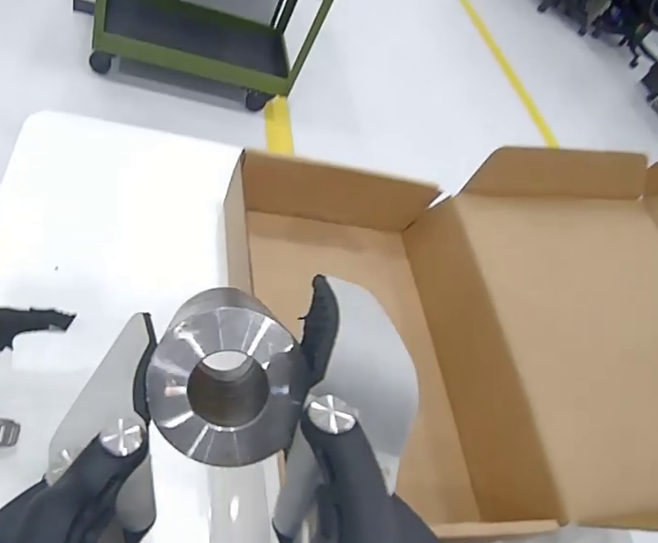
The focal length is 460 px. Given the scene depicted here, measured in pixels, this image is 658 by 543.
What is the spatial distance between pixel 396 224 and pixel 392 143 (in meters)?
1.33

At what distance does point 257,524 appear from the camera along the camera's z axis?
28.9 cm

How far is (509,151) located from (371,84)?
1616mm

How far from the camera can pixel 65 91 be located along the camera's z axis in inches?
50.03

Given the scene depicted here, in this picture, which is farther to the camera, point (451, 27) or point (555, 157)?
point (451, 27)

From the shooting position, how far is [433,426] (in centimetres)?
40.3

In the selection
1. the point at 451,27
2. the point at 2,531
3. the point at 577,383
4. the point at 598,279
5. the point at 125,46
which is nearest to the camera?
the point at 2,531

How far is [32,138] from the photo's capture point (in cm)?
40.6

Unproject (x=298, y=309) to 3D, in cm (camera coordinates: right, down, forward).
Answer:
(-2.9, 3.4, 41.5)

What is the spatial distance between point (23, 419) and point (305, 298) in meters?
0.26

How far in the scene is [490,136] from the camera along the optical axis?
6.923 feet

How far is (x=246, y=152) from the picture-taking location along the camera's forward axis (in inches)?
16.16

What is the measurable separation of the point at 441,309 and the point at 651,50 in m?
4.20

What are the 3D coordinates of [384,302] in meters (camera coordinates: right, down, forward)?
(0.049, 0.030, 0.462)

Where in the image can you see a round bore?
[220, 396]

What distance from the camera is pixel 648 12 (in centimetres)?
344.8

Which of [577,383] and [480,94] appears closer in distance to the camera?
[577,383]

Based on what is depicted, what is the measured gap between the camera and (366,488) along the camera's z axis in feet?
0.25
